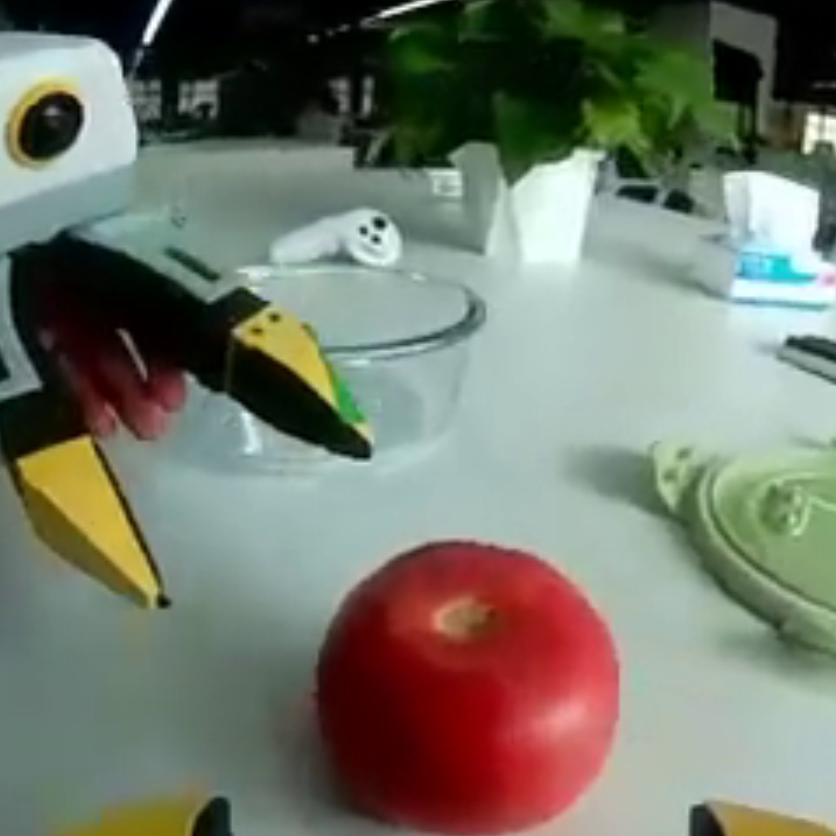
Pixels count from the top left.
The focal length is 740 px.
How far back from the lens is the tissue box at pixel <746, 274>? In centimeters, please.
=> Approximately 68.2 cm.
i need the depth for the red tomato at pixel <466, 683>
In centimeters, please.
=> Approximately 14.4 cm.
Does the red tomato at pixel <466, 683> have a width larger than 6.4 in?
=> No.
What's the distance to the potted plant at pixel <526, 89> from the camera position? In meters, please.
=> Approximately 0.653 m.
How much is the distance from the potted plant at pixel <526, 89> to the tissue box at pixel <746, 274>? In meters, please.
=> Approximately 0.283 m.
